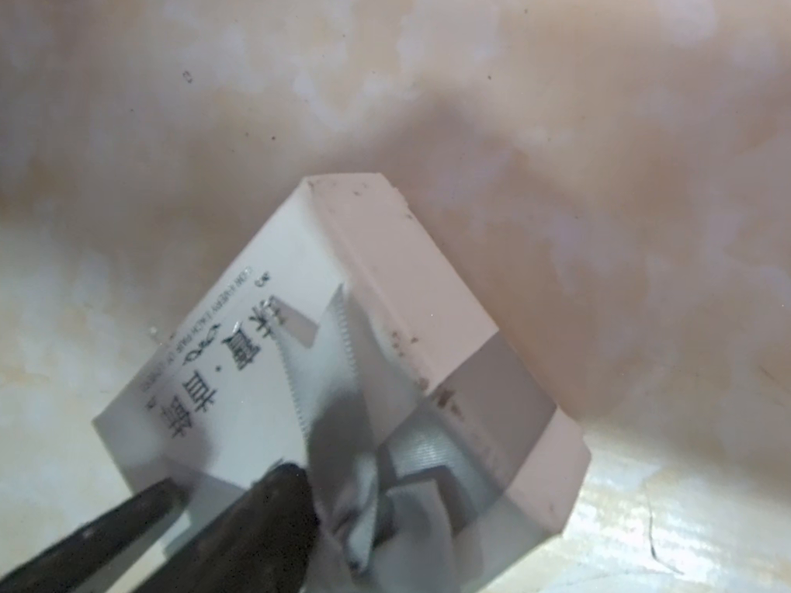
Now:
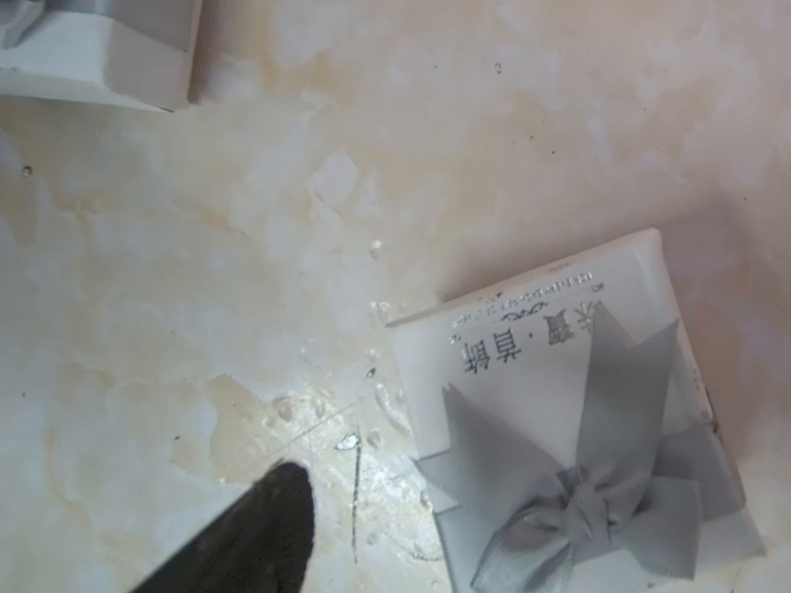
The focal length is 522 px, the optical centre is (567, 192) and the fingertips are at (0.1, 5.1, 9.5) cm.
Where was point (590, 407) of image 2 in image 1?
[303, 427]
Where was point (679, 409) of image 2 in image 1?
[398, 388]
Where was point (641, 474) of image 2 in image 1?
[371, 492]
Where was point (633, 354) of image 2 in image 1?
[318, 343]
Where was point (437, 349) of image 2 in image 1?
[140, 429]
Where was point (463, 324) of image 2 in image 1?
[153, 386]
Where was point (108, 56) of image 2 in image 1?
out of view
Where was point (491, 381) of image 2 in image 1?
[200, 438]
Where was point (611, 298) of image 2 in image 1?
[281, 286]
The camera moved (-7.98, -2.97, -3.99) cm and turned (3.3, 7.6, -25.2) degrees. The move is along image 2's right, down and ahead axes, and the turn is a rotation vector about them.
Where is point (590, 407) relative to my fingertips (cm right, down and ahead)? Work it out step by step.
Match in image 1: (303, 427)
Lens distortion: small
Without the rotation = (303, 427) rotated by (-3.3, -7.6, 25.2) degrees = (109, 319)
Parallax in x = 109 − 590 = -481 px
Pixels from centre = 109 − 567 = -458 px
Depth = (focal length × move right − pixels from centre × move ahead) / parallax = (522 × (-7.98) − (-458) × (-3.99)) / (-481) = (-4165.56 − 1827.42) / (-481) = -5992.98 / (-481) = 12.5 cm
Right of the camera ≈ 0.6 cm
Down from the camera ≈ 4.8 cm
Offset = (right, down, depth) − fingertips = (0.6, 4.8, 12.5) − (0.1, 5.1, 9.5) = (0.5, -0.3, 3.0) cm
Between the fingers? no
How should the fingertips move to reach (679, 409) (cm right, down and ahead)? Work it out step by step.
Match in image 1: (398, 388)
Lens distortion: small
Without the rotation = (398, 388) rotated by (-3.3, -7.6, 25.2) degrees = (233, 321)
Parallax in x = 233 − 679 = -446 px
Pixels from centre = 233 − 567 = -334 px
Depth = (focal length × move right − pixels from centre × move ahead) / parallax = (522 × (-7.98) − (-334) × (-3.99)) / (-446) = (-4165.56 − 1332.66) / (-446) = -5498.22 / (-446) = 12.3 cm
Right of the camera ≈ 2.7 cm
Down from the camera ≈ 4.8 cm
Offset = (right, down, depth) − fingertips = (2.7, 4.8, 12.3) − (0.1, 5.1, 9.5) = (2.6, -0.3, 2.8) cm
Between the fingers? no
